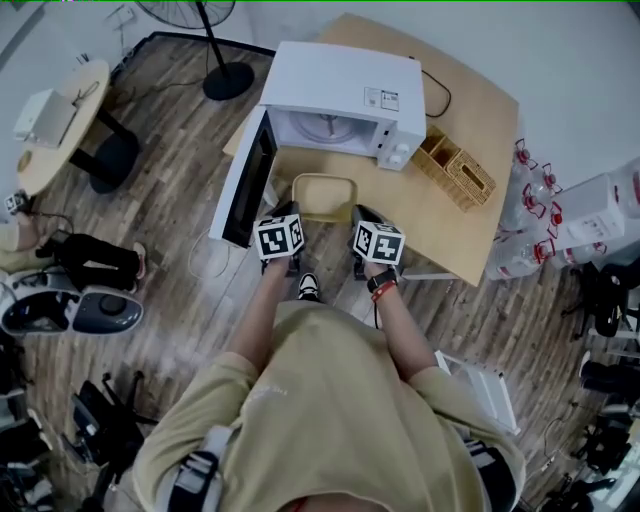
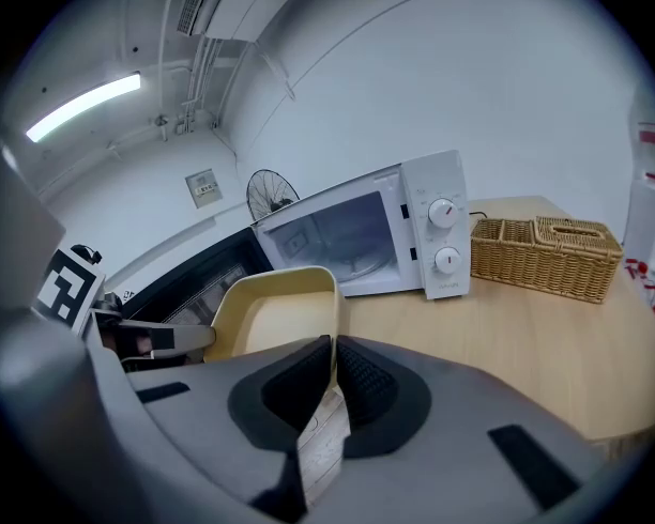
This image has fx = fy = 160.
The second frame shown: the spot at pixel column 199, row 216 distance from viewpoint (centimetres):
239
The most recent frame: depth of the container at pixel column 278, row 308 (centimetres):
19
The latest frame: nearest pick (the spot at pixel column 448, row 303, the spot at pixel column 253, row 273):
spot at pixel column 448, row 303
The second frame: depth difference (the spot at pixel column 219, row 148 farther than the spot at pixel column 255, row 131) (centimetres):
58
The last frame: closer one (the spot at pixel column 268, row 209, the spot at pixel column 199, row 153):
spot at pixel column 268, row 209
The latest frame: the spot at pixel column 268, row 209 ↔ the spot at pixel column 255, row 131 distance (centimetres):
148
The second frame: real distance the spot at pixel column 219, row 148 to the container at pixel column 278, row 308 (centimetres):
376
